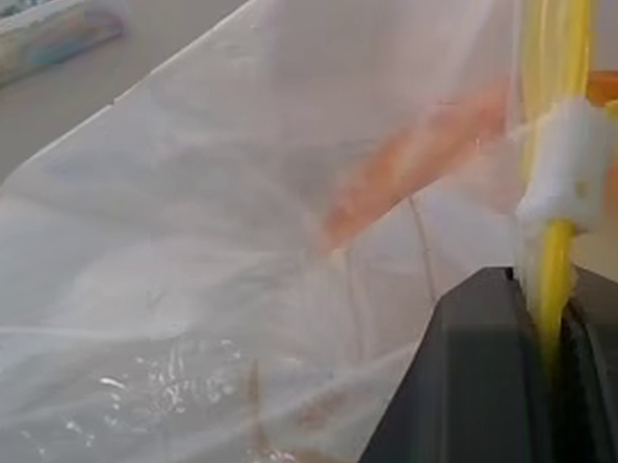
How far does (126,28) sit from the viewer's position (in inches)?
17.23

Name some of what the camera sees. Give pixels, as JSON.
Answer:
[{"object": "clear plastic bag", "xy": [240, 261]}]

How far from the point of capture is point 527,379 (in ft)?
0.230

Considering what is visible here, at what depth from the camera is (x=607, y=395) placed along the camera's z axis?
67 mm

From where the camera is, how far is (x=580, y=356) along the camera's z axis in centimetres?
7.2

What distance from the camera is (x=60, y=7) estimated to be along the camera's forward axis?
432 mm

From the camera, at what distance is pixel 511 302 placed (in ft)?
0.260
